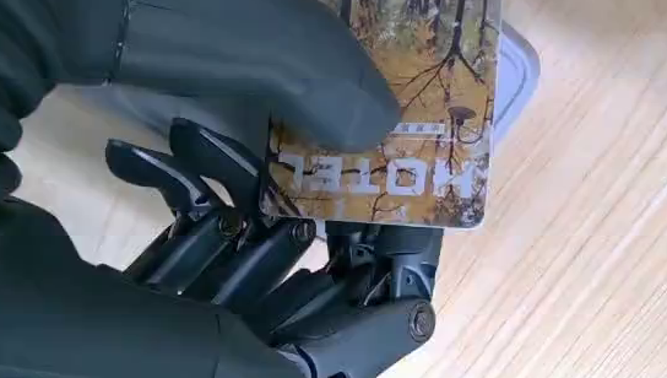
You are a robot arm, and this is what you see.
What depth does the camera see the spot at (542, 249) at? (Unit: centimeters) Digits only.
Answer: 21.0
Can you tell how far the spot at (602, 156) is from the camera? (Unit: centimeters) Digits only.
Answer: 19.8
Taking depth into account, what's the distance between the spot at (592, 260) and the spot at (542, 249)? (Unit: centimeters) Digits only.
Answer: 2.6
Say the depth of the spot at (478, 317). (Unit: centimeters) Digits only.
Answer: 21.6
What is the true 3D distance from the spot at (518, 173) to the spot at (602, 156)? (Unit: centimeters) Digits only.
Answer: 3.6
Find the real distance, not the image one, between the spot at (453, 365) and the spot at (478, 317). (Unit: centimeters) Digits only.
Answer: 2.5
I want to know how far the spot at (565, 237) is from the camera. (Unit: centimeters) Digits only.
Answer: 20.9
